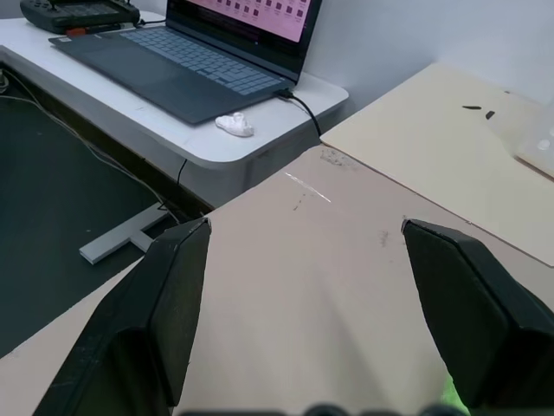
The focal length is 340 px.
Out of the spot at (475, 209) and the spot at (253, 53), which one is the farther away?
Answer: spot at (253, 53)
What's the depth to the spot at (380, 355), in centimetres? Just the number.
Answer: 15.4
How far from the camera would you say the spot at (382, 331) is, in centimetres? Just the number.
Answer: 16.4
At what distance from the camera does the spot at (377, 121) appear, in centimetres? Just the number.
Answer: 34.4
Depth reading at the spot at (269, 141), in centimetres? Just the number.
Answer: 43.7
